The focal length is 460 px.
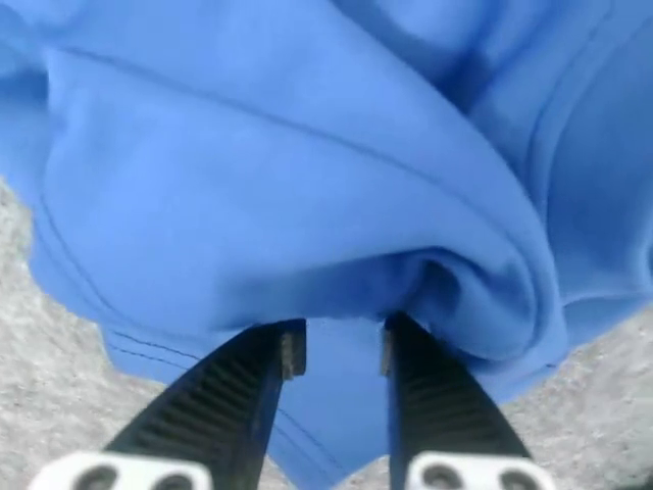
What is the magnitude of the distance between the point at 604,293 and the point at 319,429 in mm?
98

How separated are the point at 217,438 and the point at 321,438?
0.084m

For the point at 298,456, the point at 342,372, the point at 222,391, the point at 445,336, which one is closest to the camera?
the point at 222,391

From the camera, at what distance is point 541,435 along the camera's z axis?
15.7 cm

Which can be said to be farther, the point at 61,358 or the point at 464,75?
the point at 61,358

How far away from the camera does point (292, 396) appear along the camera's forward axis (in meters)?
0.148

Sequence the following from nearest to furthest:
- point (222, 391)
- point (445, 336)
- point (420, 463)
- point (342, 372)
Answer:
point (420, 463)
point (222, 391)
point (445, 336)
point (342, 372)

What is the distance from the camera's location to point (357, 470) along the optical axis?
0.170m

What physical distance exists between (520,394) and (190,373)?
0.104m

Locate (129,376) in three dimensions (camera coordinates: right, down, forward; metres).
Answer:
(-0.073, 0.046, 0.162)

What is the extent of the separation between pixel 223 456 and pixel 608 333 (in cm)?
11.1

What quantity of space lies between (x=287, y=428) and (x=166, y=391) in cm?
7.7

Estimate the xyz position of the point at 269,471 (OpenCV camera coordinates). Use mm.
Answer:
(-26, 89, 182)

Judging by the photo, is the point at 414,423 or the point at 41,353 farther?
the point at 41,353

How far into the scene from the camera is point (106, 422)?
0.580 ft

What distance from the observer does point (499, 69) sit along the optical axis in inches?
3.70

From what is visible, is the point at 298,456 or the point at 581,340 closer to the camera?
the point at 581,340

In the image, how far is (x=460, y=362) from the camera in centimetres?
10.5

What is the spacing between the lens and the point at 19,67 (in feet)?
0.343

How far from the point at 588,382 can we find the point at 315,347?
8.6 cm

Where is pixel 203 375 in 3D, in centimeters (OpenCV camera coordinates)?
(-2.9, 2.8, 10.0)

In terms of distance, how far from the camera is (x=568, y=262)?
11.2cm

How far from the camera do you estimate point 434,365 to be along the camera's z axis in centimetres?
10.4
